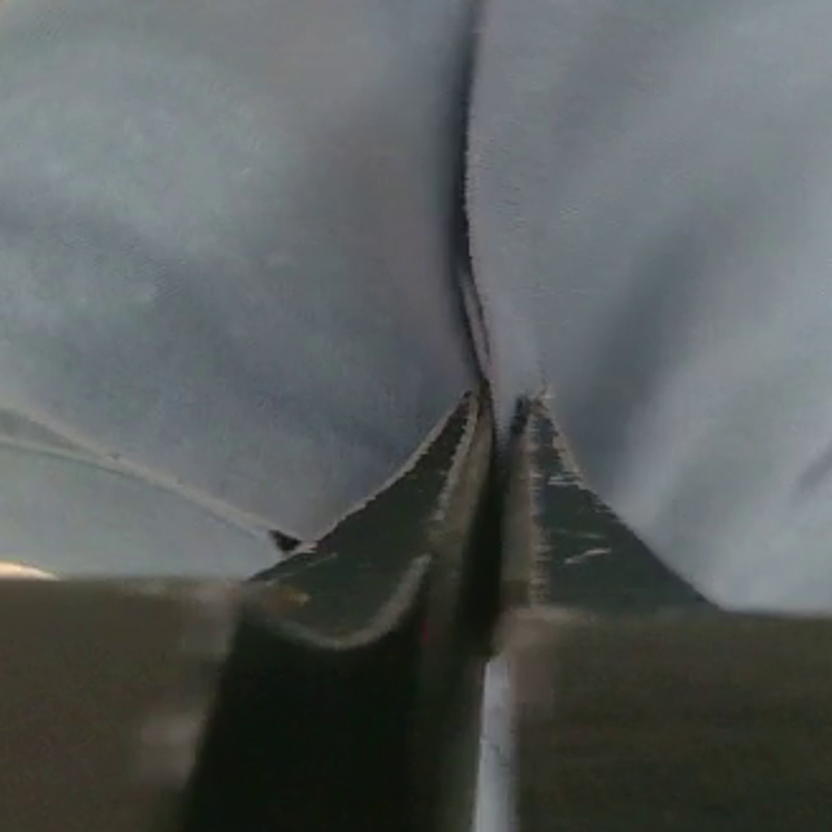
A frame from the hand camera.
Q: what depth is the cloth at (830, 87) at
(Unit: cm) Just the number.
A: 17.1
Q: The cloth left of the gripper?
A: No.
